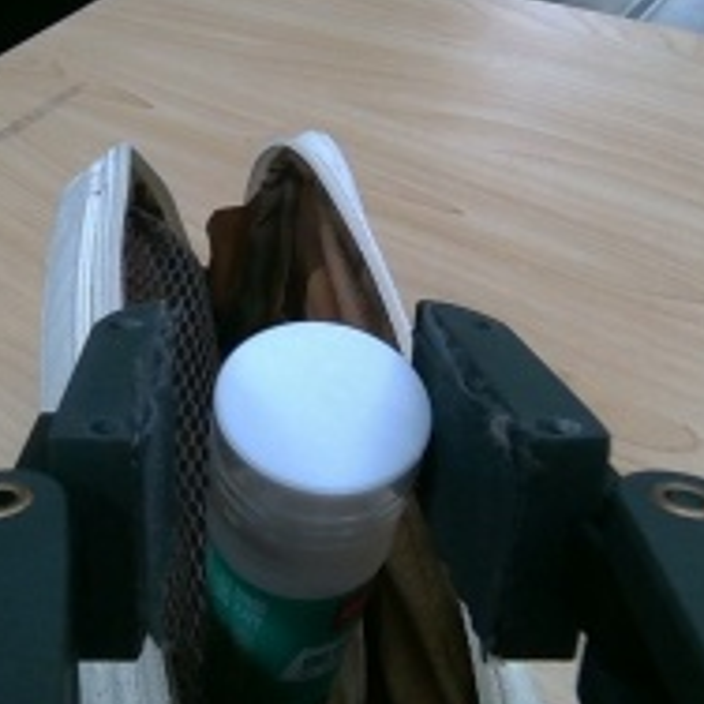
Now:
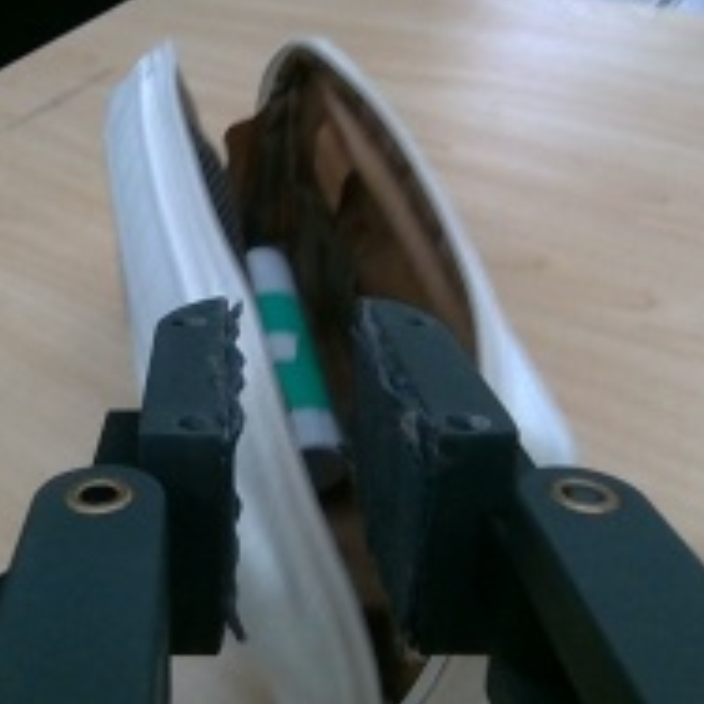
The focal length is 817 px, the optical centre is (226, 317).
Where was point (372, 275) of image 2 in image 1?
hidden
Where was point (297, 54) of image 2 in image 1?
[286, 154]
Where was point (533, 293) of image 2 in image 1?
hidden
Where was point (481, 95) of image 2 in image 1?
[495, 142]
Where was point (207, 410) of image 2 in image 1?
on the gripper
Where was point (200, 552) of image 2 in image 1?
on the gripper
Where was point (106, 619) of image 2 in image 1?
on the gripper
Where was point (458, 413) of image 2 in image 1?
on the gripper
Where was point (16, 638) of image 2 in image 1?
on the gripper
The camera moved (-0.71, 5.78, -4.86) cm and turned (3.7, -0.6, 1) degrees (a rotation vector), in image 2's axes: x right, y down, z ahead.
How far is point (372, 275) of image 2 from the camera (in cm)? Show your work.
Same point in image 1: hidden, so can't triangulate
Depth by eye: about 21.5 cm
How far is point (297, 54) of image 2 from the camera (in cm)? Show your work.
Same point in image 1: (286, 154)
Lens distortion: small
Corrected for the turn = (286, 154) rotated by (-3.7, 0.6, -1) degrees = (292, 207)
Parallax in y = 207 - 54 = 153 px
Pixels from centre = 207 - 317 = -110 px
Depth = (focal length * move down - pixels from centre * move ahead) / parallax = (817 * 5.78 - (-110) * (-4.86)) / 153 = (4722.26 - 534.6) / 153 = 4187.66 / 153 = 27.4 cm
